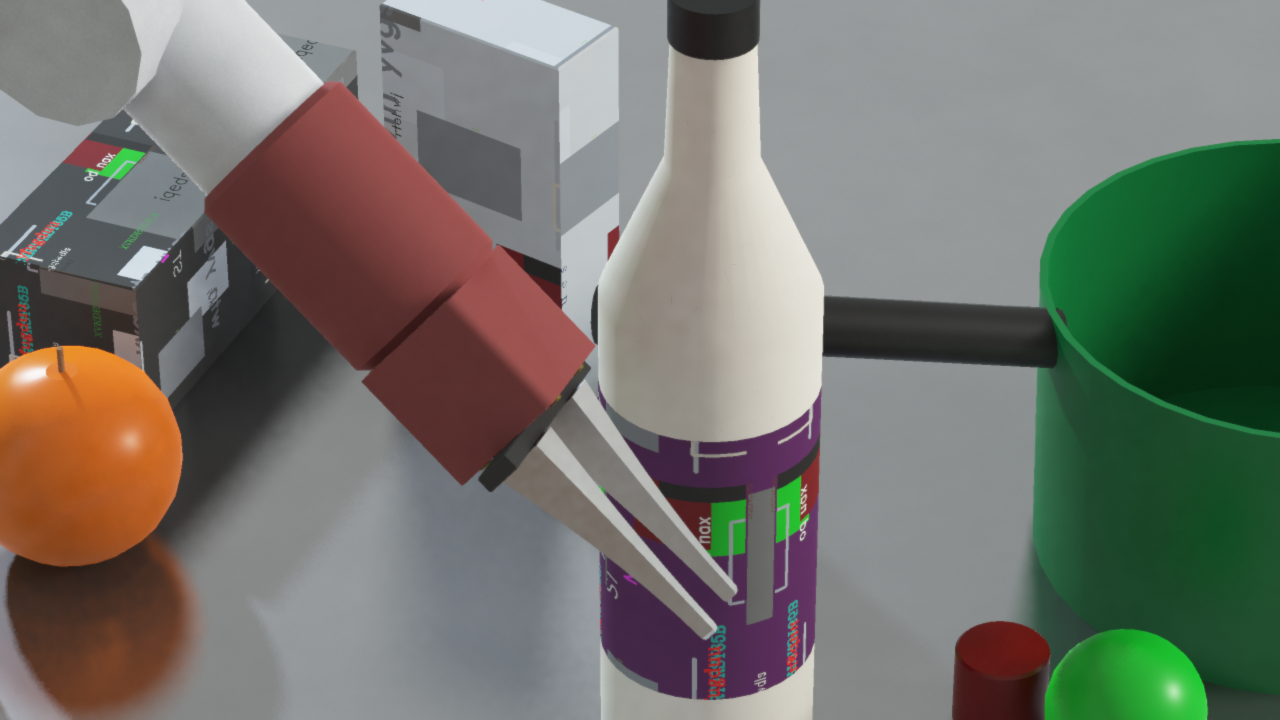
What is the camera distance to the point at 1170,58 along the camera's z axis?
199.7 centimetres

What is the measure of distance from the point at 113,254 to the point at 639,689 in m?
0.306

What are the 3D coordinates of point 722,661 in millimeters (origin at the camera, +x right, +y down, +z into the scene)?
(28, 104, 1552)

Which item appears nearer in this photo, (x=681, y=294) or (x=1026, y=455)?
(x=681, y=294)

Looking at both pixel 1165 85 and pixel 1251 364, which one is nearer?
pixel 1251 364

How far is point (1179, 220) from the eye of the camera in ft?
5.674

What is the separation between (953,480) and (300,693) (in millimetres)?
276

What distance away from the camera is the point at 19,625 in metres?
1.661

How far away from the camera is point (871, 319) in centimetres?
160.4

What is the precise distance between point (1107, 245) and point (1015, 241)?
0.164 m

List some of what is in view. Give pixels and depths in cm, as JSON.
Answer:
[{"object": "bottle", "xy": [715, 398], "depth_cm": 148.9}]

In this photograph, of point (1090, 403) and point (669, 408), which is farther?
point (1090, 403)

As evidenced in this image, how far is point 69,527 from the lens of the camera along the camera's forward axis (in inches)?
64.97

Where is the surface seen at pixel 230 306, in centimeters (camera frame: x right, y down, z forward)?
(-16.4, -2.1, 180.4)

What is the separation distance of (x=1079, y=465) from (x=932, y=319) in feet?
0.257

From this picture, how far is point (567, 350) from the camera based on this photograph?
4.661 feet

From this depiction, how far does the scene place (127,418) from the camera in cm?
165.4

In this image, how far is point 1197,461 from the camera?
158.0cm
